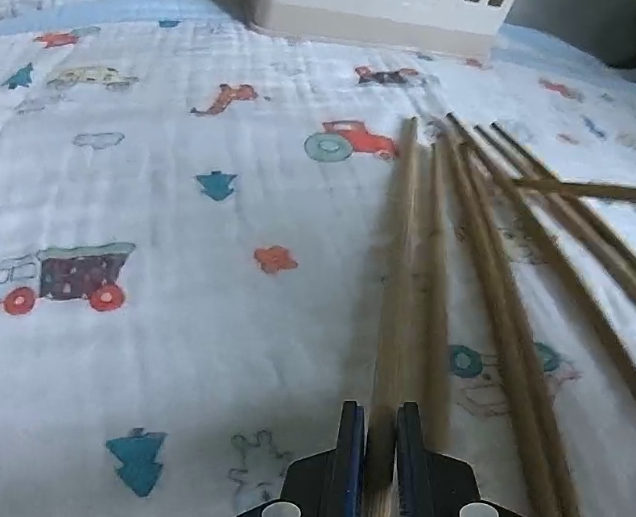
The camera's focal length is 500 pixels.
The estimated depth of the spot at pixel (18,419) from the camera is 11.3cm.
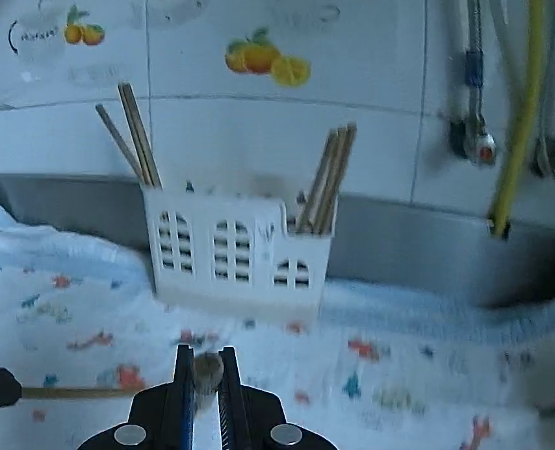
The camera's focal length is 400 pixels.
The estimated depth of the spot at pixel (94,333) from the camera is 37.4cm.
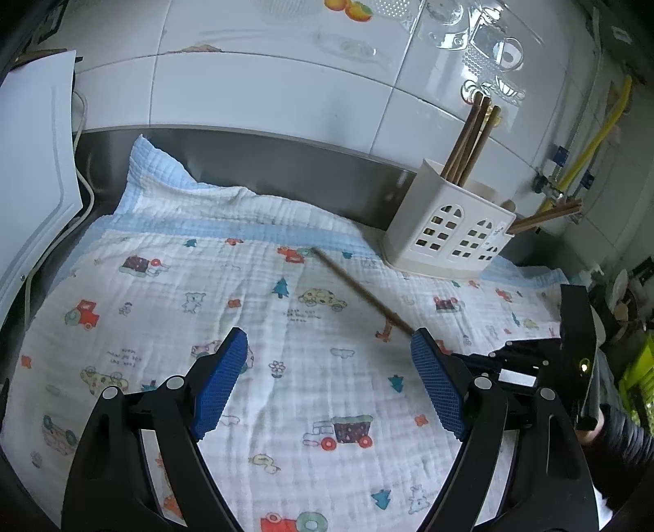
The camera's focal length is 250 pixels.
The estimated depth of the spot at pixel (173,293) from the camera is 20.8cm.
